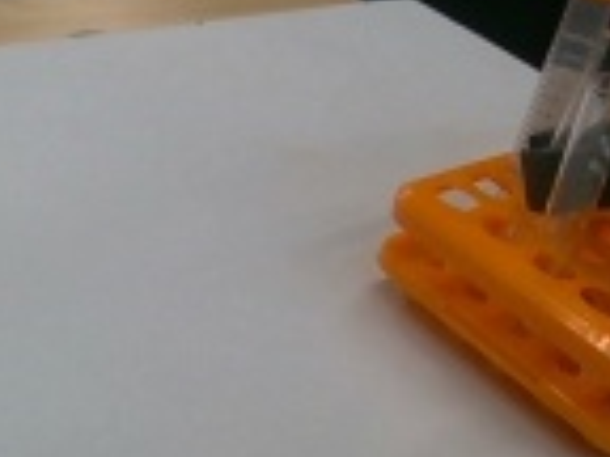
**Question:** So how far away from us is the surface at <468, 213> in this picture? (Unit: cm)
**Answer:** 34.0 centimetres.

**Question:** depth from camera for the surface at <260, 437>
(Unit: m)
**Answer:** 0.288 metres.

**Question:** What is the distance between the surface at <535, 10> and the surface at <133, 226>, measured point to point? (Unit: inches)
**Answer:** 41.9 inches.

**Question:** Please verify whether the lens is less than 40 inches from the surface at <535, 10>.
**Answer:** Nope.

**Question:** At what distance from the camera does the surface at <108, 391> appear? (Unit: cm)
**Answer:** 28.7 centimetres.

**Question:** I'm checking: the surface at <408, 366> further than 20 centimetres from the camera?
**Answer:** Yep.

